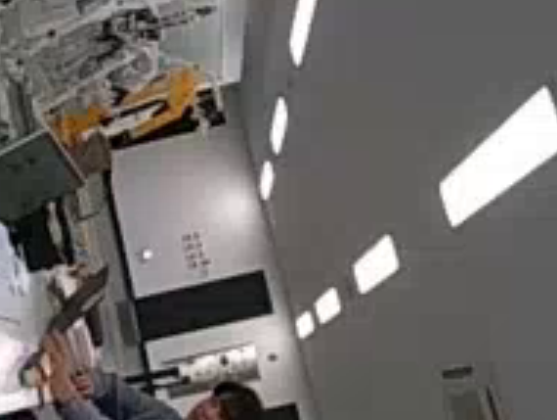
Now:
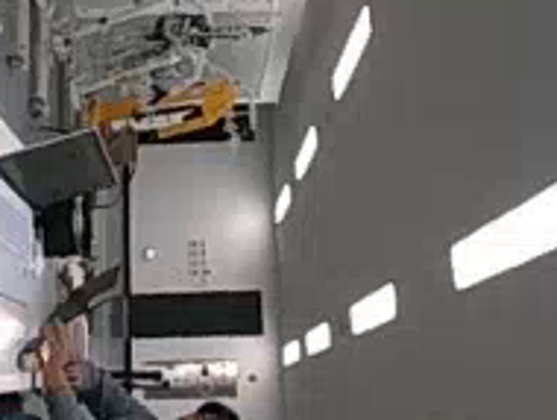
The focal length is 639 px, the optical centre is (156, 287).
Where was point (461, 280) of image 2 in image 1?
[455, 217]
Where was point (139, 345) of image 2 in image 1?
[153, 347]
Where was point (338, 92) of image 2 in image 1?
[297, 57]
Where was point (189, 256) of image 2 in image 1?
[185, 251]
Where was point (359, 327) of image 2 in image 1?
[365, 286]
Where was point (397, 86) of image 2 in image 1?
[353, 39]
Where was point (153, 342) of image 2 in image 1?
[167, 341]
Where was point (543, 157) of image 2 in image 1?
[511, 76]
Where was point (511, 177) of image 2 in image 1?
[483, 104]
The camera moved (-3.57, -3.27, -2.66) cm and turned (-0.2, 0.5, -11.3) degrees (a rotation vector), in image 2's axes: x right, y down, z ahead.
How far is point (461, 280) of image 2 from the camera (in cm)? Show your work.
Same point in image 1: (455, 217)
Lens distortion: small
Without the rotation = (455, 217) rotated by (0.2, -0.5, 11.3) degrees = (456, 274)
Parallax in y = 274 - 280 = -6 px, too small to triangulate
Depth ≈ 364.1 cm
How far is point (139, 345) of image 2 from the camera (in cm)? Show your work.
Same point in image 1: (153, 347)
Lens distortion: small
Without the rotation = (153, 347) rotated by (0.2, -0.5, 11.3) degrees = (136, 342)
Parallax in x = 136 - 139 = -3 px, too small to triangulate
Depth ≈ 999.7 cm
